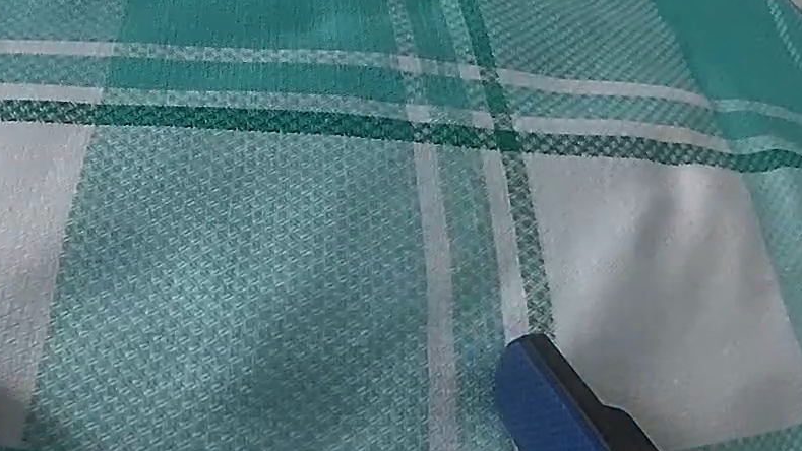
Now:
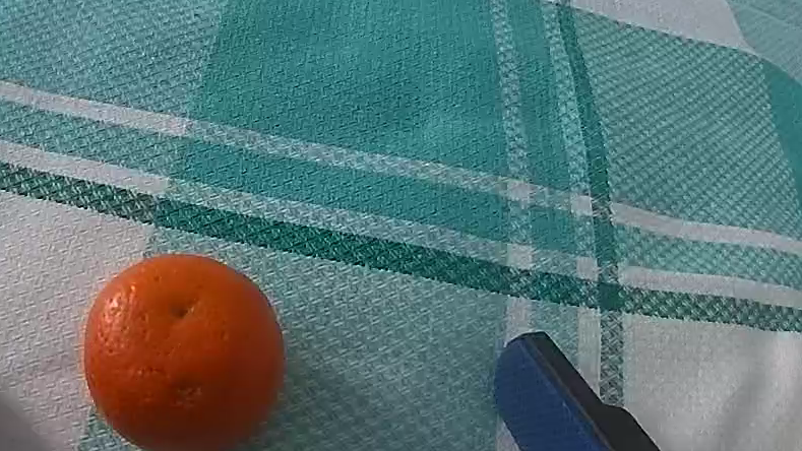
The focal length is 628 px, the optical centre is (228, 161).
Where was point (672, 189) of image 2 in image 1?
[555, 55]
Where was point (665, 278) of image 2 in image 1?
[558, 124]
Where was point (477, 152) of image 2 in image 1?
[368, 39]
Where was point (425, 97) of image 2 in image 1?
[318, 3]
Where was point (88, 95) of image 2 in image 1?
[27, 36]
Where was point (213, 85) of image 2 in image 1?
[134, 15]
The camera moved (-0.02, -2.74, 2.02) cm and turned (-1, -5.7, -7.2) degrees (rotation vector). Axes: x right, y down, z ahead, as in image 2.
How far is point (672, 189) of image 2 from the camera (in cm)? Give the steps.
Match in image 1: (555, 55)
Lens distortion: too large to triangulate
Depth ≈ 13.1 cm
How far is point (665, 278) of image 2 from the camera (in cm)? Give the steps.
Match in image 1: (558, 124)
Lens distortion: too large to triangulate
Depth ≈ 11.7 cm
